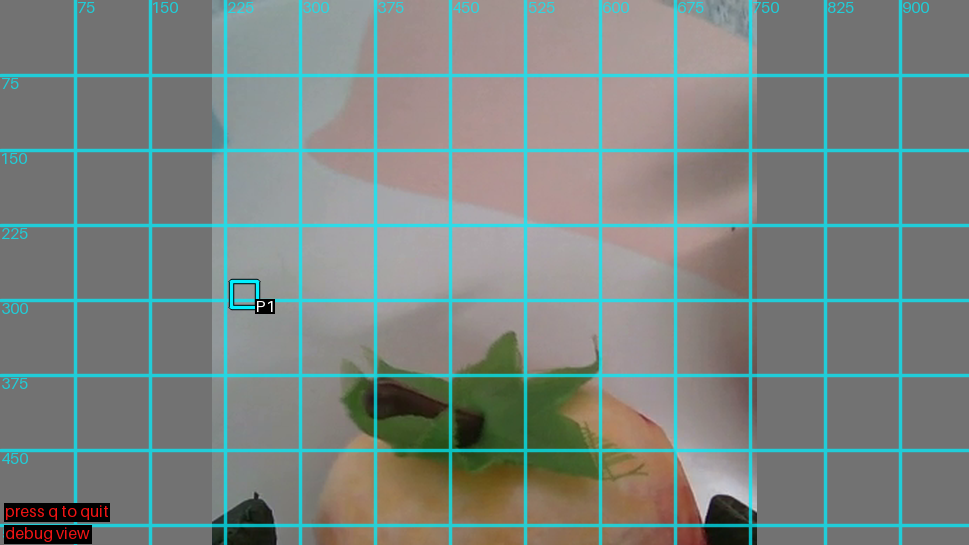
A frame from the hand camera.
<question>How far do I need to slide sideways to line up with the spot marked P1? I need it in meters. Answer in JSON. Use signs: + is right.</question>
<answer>{"right_m": -0.050}</answer>
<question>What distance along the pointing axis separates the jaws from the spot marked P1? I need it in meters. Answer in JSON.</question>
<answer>{"value_m": 0.034}</answer>
